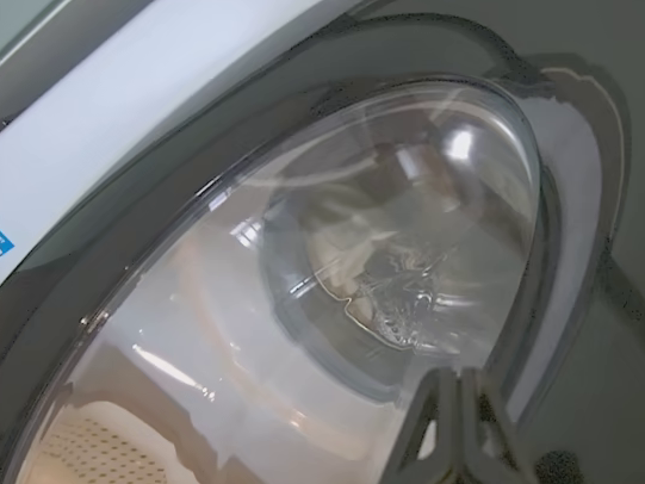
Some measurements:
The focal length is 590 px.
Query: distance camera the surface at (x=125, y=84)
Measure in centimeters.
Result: 46.2 cm.
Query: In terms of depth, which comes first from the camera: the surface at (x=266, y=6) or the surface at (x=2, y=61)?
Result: The surface at (x=266, y=6).
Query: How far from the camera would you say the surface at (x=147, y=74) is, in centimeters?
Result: 45.3 cm.
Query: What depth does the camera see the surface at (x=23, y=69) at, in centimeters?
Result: 47.8 cm.
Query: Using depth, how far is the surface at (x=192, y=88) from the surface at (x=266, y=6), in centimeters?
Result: 8.3 cm.
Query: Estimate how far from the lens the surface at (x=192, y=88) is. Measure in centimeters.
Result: 45.3 cm.
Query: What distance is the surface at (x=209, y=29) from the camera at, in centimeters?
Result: 42.5 cm.
